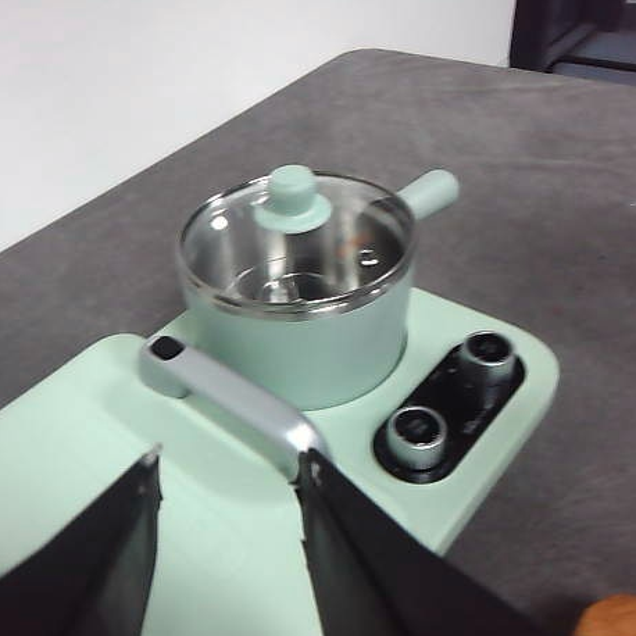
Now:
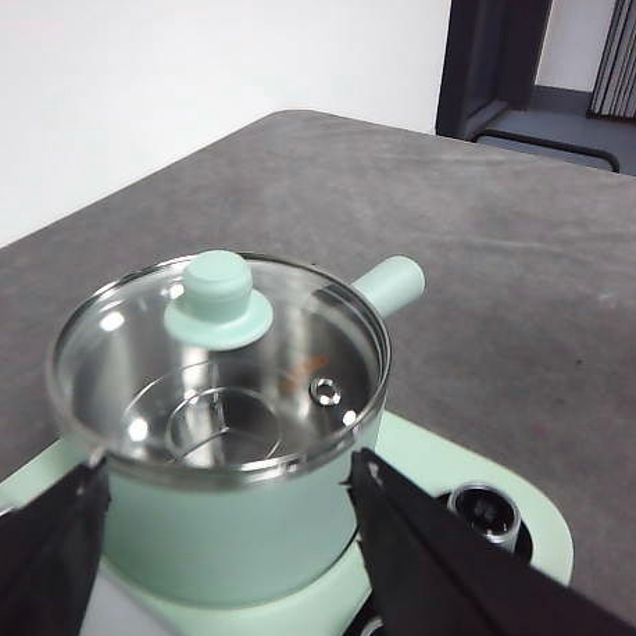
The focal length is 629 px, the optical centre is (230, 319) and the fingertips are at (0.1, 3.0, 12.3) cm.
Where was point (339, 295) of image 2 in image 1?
[380, 196]
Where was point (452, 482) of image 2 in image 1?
[469, 335]
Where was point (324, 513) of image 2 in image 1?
[366, 342]
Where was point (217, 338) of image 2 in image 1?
[291, 225]
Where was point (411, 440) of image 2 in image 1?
[439, 307]
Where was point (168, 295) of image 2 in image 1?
[256, 203]
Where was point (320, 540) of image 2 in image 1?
[365, 364]
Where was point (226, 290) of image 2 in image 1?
[298, 191]
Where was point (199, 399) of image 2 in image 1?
[280, 283]
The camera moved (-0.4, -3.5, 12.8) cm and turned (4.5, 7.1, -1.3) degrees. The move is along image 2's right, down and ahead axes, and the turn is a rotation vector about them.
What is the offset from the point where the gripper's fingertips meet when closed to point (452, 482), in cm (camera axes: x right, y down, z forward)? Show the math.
In image 1: (469, 335)
Lens distortion: small
Without the rotation = (469, 335) rotated by (-4.5, -7.1, 1.3) degrees = (383, 388)
Shift in y = 388 − 482 = -94 px
Pixels from centre = 388 − 319 = 69 px
Depth = (focal length × move down − pixels from centre × move ahead) ÷ shift = (629 × (-3.5) − 69 × 12.8) ÷ (-94) = (-2201.5 − 883.2) ÷ (-94) = -3084.7 ÷ (-94) = 32.8 cm
Right of the camera = (x − centre x) × depth ÷ focal length = (452 − 230) × 32.8 ÷ 629 = 11.6 cm
Down from the camera = (y − centre y) × depth ÷ focal length = (482 − 319) × 32.8 ÷ 629 = 8.5 cm
From the fingertips = (right, down, depth) − fingertips = (11.6, 8.5, 32.8) − (0.1, 3.0, 12.3) = (11.5, 5.5, 20.5) cm
Between the fingers? no
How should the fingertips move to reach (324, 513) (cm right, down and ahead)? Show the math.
In image 1: (366, 342)
Lens distortion: small
Without the rotation = (366, 342) rotated by (-4.5, -7.1, 1.3) degrees = (286, 393)
Shift in y = 393 − 513 = -120 px
Pixels from centre = 393 − 319 = 74 px
Depth = (focal length × move down − pixels from centre × move ahead) ÷ shift = (629 × (-3.5) − 74 × 12.8) ÷ (-120) = (-2201.5 − 947.2) ÷ (-120) = -3148.7 ÷ (-120) = 26.2 cm
Right of the camera = (x − centre x) × depth ÷ focal length = (324 − 230) × 26.2 ÷ 629 = 3.9 cm
Down from the camera = (y − centre y) × depth ÷ focal length = (513 − 319) × 26.2 ÷ 629 = 8.1 cm
From the fingertips = (right, down, depth) − fingertips = (3.9, 8.1, 26.2) − (0.1, 3.0, 12.3) = (3.8, 5.1, 13.9) cm
Between the fingers? no
